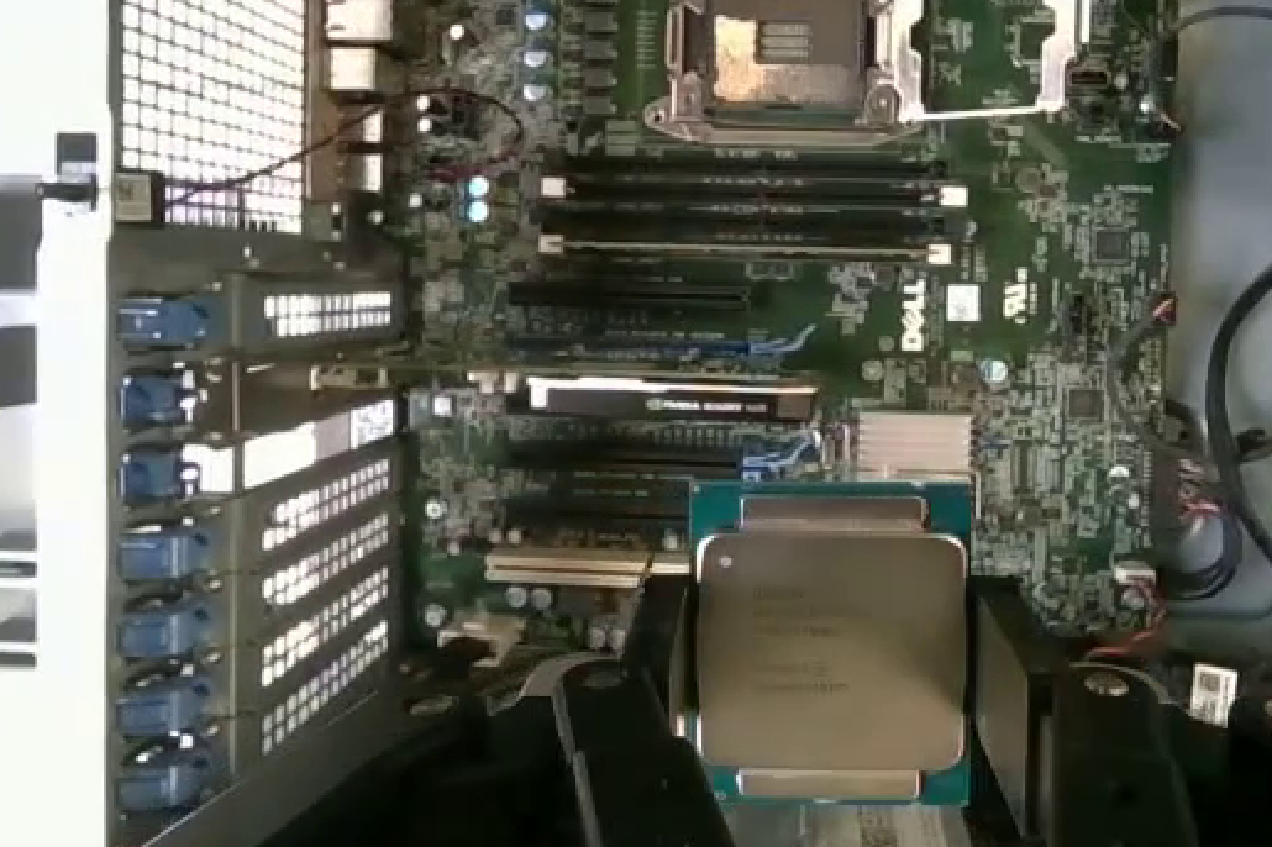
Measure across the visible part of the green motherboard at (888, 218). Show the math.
Actual size ≈ 29.0 cm
Edge pixels: (394, 224), (1167, 215)
Apparent size = √((1167 − 394)² + (224 − 215)²) = 773 px
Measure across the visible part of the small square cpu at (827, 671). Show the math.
Actual size ≈ 5.1 cm
Edge pixels: (826, 800), (830, 484)
Apparent size = √((830 − 826)² + (800 − 484)²) = 316 px
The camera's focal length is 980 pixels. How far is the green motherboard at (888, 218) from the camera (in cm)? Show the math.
Distance = focal length × actual size / apparent size = 980 × 29.0 / 773 = 36.8 cm
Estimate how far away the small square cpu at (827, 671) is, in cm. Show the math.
Distance = focal length × actual size / apparent size = 980 × 5.1 / 316 = 15.8 cm
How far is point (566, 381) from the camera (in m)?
0.298
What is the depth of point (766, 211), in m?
0.364
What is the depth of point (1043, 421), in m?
0.364
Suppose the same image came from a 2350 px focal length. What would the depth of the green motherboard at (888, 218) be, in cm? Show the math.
Distance = focal length × actual size / apparent size = 2350 × 29.0 / 773 = 88.2 cm
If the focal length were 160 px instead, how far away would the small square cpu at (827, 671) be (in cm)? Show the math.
Distance = focal length × actual size / apparent size = 160 × 5.1 / 316 = 2.6 cm
